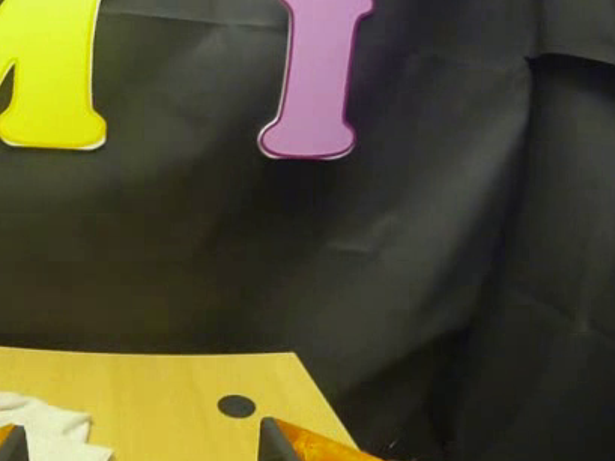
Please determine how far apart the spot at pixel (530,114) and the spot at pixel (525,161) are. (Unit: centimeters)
10 cm
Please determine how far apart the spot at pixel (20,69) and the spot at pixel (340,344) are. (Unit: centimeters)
76 cm
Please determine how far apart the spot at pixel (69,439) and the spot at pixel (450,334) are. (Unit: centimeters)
77 cm
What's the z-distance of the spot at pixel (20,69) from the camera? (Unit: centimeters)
53 cm
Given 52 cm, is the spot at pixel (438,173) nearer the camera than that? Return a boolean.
false
